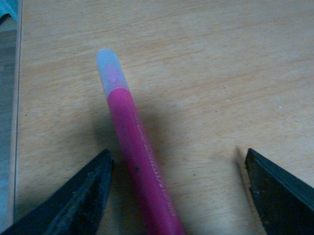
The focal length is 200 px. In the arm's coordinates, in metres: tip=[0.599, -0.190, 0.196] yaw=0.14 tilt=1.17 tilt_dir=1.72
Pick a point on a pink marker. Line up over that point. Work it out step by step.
Pink marker: at (138, 152)
Spot straight below the gripper: (174, 164)
Gap right in the image: about -0.020 m
Gap up in the image: about 0.000 m
Image right, in the arm's axes = (cos(yaw), sin(yaw)) = (cos(0.14), sin(0.14)) = (0.990, 0.140)
Image up, in the arm's axes = (-sin(yaw), cos(yaw)) = (-0.140, 0.990)
Move = gap right * image right + gap up * image up = -0.020 * (0.990, 0.140) + 0.000 * (-0.140, 0.990) = (-0.020, -0.003) m
New position = tip + move = (0.599, -0.190) + (-0.020, -0.003) = (0.579, -0.193) m
Distance to move = sqrt((-0.020)^2 + (-0.003)^2) = 0.02022 m
Lined up to begin with (within 0.02 m)? 0.02022 >= 0.02, so no
